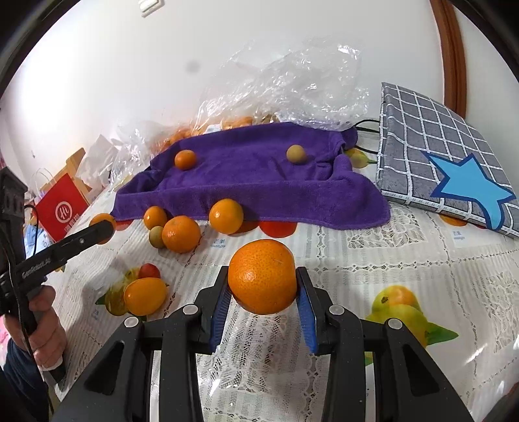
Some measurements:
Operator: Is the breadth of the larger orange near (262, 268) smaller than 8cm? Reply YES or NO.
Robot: YES
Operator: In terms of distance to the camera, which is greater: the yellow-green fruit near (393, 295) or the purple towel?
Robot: That's the purple towel.
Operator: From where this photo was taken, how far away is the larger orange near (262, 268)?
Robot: Around 9.5cm.
